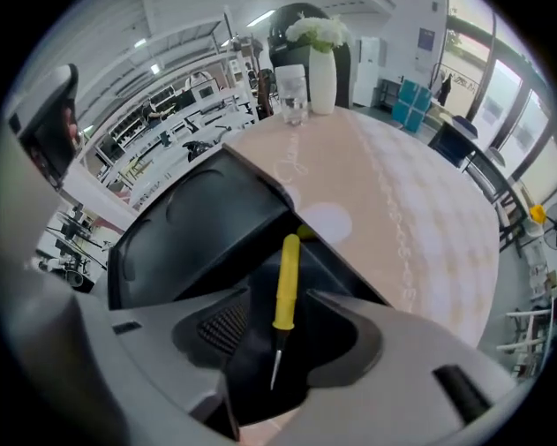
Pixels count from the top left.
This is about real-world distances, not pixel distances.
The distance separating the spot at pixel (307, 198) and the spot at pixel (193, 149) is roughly 1487 millimeters.
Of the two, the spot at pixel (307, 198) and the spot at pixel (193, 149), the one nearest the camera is the spot at pixel (307, 198).
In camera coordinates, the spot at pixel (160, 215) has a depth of 139 millimeters.
